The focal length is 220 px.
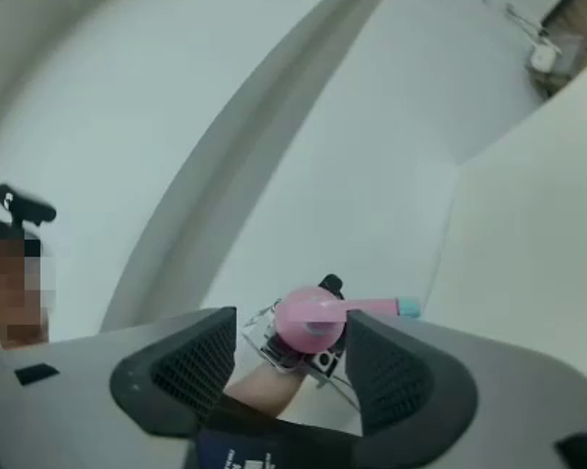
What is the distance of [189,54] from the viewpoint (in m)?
0.51

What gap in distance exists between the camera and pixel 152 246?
513mm

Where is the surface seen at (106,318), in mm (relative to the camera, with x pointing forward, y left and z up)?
(433, 457, -221)

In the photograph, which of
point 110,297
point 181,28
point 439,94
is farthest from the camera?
point 439,94

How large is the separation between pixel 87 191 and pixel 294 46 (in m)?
0.84

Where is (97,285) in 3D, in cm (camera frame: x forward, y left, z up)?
(42.9, 47.6, -13.9)

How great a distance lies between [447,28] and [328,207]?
4.237ft

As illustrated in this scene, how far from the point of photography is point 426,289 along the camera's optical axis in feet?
1.89

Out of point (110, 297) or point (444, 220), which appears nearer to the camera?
point (110, 297)

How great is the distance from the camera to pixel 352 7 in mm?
757

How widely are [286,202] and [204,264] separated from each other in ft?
0.98

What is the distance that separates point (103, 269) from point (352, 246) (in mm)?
650

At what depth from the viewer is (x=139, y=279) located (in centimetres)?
51.7

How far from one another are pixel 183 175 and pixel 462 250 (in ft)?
2.39

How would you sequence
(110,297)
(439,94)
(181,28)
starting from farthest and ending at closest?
(439,94)
(181,28)
(110,297)

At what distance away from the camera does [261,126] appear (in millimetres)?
661

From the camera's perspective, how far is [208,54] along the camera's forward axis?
1.674 ft

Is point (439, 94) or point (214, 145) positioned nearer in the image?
point (214, 145)

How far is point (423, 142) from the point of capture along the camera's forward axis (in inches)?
25.57

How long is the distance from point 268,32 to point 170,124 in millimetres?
435

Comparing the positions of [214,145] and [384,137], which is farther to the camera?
[384,137]

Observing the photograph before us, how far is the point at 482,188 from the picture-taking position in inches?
18.94

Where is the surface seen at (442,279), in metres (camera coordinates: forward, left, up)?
(0.524, -0.392, -0.127)
